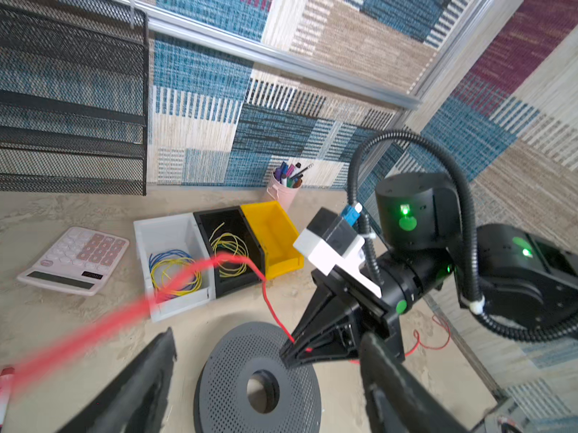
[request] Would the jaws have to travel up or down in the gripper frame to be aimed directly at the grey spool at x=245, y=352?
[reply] Down
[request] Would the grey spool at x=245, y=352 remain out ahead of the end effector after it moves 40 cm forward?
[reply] No
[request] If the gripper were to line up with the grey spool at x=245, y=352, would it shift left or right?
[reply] Left
